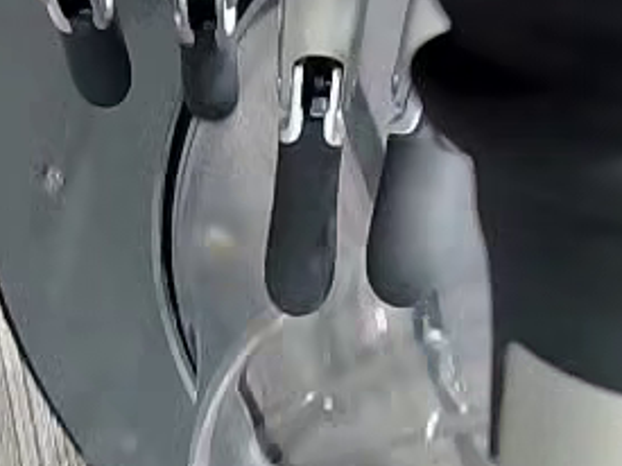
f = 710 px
Depth estimate for pixel (x=566, y=161), please. Round it. Reply in plain English.
The camera is 7 cm from pixel (x=566, y=161).
I'd like the distance from the camera to pixel (x=435, y=437). Round it. Reply in plain English.
Around 20 cm.
Estimate the camera's range to pixel (x=534, y=111). Round it. Reply in plain English.
7 cm or so.
From where the camera stands, is pixel (x=614, y=202) or pixel (x=349, y=288) closer? Reply in plain English.
Pixel (x=614, y=202) is closer.
How far is pixel (x=478, y=143) from where the picture was taken? Round it. Reply in plain English.
7 cm.
How far is pixel (x=374, y=360) from where the picture was taken? Round it. Reply in plain English.
Close to 20 cm.
Measure how far pixel (x=349, y=288) and pixel (x=614, y=202) are from each other. Round it. Reply in plain English.
12 cm or so.
